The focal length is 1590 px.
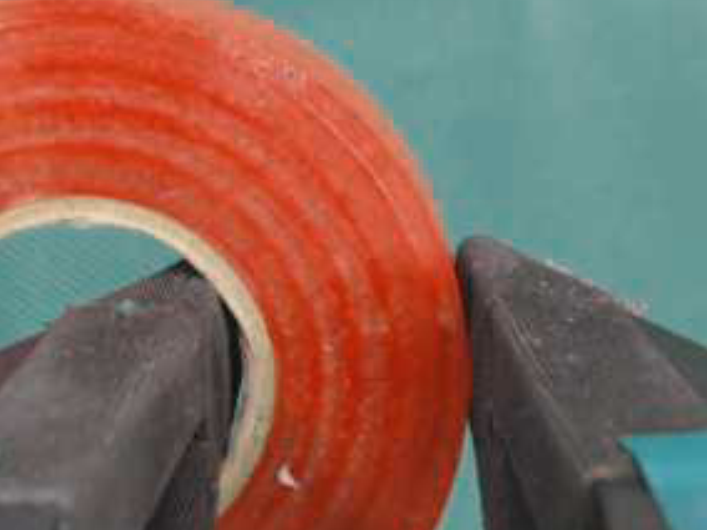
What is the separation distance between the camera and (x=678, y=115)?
0.260 meters

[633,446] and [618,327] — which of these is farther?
[618,327]

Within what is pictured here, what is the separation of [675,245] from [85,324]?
154 millimetres

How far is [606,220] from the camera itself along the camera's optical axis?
0.261 meters

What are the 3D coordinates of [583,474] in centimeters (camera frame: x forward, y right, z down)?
(9.4, 1.4, 1.2)

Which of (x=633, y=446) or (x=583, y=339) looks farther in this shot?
(x=583, y=339)

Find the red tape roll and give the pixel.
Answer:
(68,299)

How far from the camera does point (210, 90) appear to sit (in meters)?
0.133

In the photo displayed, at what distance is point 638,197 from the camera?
26.1 centimetres

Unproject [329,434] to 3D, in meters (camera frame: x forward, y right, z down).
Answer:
(0.142, -0.002, 0.015)

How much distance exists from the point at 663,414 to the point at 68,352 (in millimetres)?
45

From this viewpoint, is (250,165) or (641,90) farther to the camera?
(641,90)

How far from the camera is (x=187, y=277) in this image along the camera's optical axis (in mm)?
142

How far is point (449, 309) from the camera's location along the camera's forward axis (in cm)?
14.1

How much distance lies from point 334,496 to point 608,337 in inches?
1.30

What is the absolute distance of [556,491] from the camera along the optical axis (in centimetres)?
10.1

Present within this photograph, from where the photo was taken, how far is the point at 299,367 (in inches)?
5.52

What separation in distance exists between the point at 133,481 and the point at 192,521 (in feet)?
0.093
